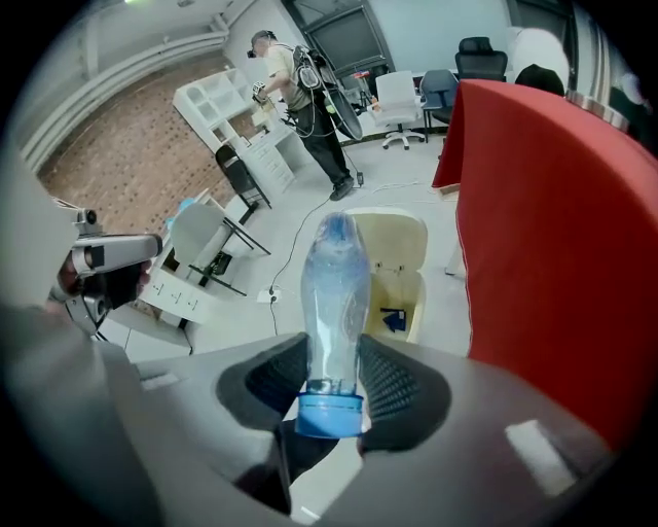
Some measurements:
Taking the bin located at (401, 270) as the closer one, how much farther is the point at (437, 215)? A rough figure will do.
~0.5m.
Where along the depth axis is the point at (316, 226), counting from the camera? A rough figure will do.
~1.3m.
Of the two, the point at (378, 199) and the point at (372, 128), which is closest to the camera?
The point at (378, 199).
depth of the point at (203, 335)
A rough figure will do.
~1.2m.
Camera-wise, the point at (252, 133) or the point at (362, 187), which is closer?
The point at (362, 187).
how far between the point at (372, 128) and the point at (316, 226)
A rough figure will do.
~1.8m.
